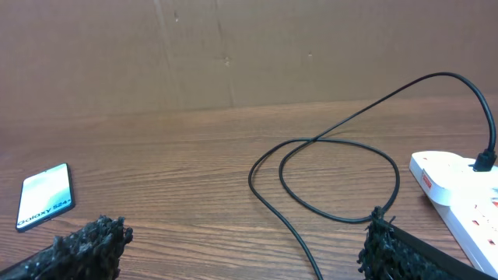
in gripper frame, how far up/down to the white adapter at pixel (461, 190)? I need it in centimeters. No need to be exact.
8 cm down.
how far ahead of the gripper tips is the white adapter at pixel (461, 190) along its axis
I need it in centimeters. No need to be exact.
14 cm.
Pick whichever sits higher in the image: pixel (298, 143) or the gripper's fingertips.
Pixel (298, 143).
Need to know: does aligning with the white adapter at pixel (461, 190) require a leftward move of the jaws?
No.
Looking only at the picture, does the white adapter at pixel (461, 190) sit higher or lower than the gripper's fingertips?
Higher.
